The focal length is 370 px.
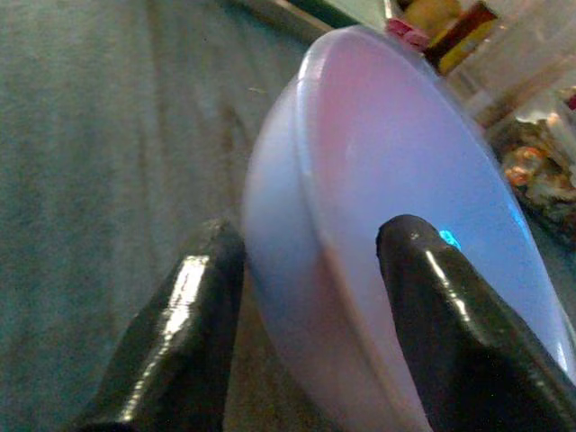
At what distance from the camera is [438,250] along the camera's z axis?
7.5cm

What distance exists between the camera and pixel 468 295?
6.4 cm

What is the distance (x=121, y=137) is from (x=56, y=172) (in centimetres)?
3.0

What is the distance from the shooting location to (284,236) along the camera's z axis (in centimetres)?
8.7

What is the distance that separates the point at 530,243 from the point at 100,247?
209 mm

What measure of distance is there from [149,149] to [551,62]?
1.189ft

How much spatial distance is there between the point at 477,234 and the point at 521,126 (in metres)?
0.21

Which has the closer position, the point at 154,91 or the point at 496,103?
the point at 154,91

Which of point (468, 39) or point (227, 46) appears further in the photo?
point (468, 39)

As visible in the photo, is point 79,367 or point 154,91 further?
point 154,91

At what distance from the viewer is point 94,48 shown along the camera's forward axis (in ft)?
0.53

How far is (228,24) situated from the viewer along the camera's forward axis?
0.24m

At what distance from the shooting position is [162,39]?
19.1 cm

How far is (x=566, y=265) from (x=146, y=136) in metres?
0.40

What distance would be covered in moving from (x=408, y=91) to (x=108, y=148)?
14.7 cm

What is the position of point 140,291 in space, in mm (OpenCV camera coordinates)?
(-46, 26, 114)

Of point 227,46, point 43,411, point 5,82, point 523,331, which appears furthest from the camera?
point 227,46

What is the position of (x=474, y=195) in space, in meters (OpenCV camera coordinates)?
(0.106, -0.008, 0.206)

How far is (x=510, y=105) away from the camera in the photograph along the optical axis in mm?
353

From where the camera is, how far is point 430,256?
0.07 metres

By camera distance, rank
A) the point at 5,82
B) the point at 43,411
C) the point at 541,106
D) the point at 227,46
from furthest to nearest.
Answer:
the point at 541,106
the point at 227,46
the point at 5,82
the point at 43,411

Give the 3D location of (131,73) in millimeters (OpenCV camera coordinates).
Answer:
(-71, -62, 165)

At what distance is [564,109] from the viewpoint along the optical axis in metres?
0.32
